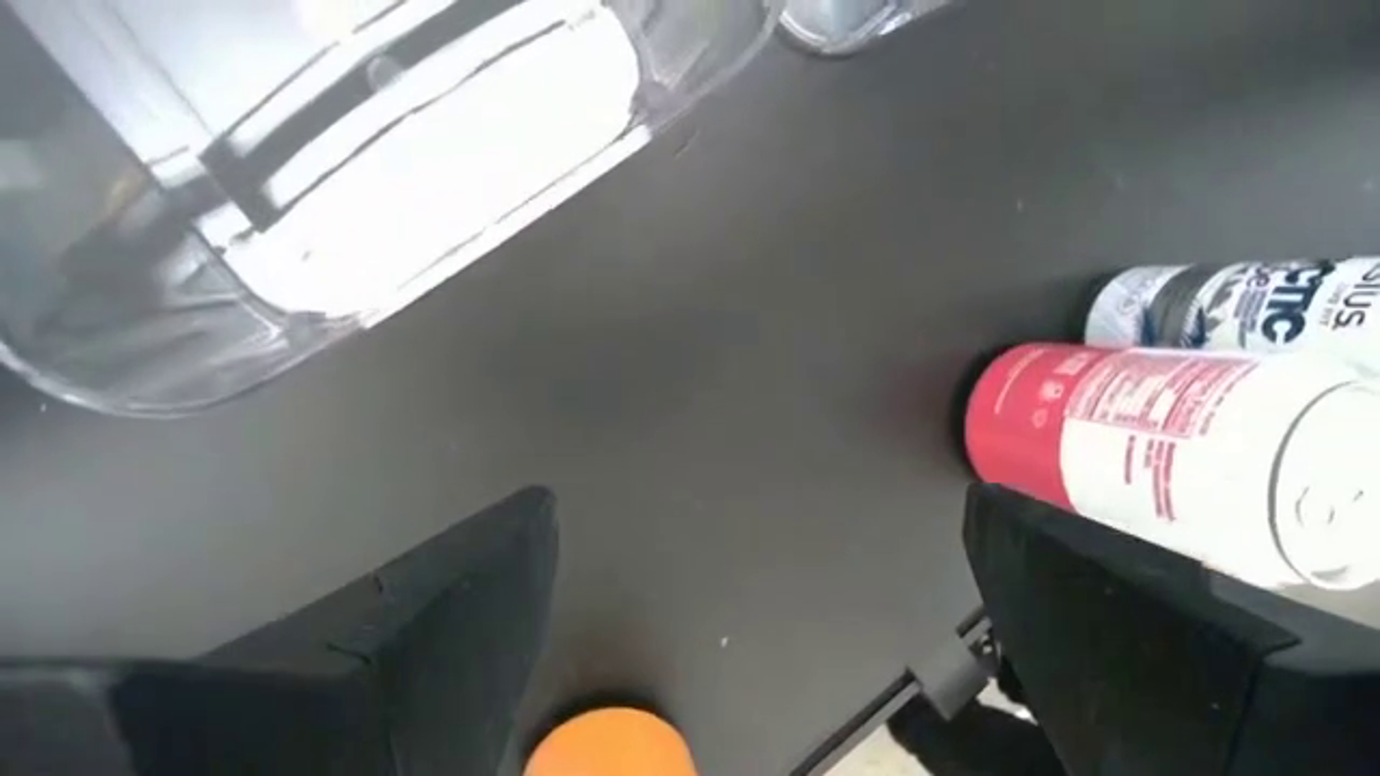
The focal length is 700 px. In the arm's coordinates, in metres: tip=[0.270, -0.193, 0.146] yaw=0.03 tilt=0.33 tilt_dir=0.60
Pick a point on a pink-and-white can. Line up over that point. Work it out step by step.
Pink-and-white can: at (1165, 440)
Where the gripper would land: (602, 371)
Error right in the image ≈ 0.143 m
Error up in the image ≈ -0.010 m
Image right, in the arm's axes = (cos(yaw), sin(yaw)) = (cos(0.03), sin(0.03)) = (1.000, 0.030)
Image up, in the arm's axes = (-sin(yaw), cos(yaw)) = (-0.030, 1.000)
Move = error right * image right + error up * image up = 0.143 * (1.000, 0.030) + (-0.010) * (-0.030, 1.000) = (0.143, -0.006) m
Goal = tip + move = (0.270, -0.193) + (0.143, -0.006) = (0.413, -0.199) m
Length of the move = sqrt(0.143^2 + (-0.006)^2) = 0.143 m
Lined up before the move (within 0.02 m)? 0.143 >= 0.02, so no
